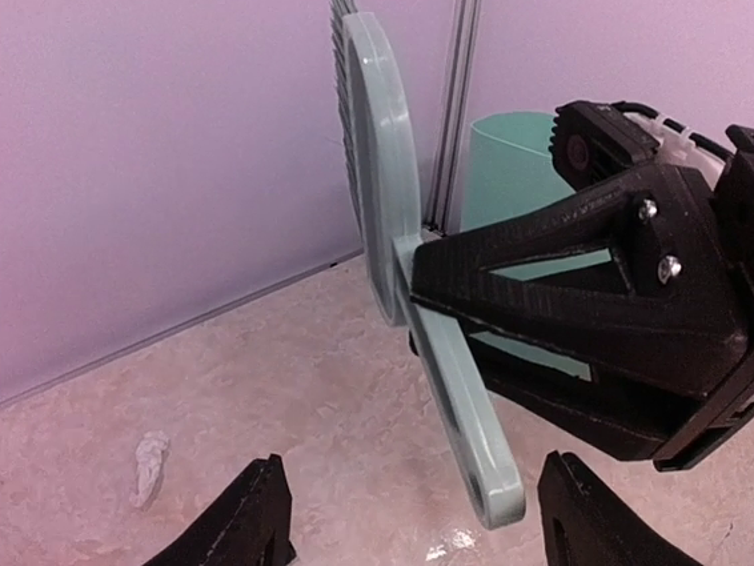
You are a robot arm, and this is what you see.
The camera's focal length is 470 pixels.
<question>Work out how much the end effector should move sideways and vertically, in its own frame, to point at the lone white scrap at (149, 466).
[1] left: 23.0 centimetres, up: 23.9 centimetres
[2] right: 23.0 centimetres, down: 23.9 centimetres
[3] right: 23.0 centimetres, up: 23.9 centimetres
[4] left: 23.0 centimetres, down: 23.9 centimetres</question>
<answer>4</answer>
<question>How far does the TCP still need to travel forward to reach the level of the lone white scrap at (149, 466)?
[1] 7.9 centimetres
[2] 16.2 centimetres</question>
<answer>2</answer>
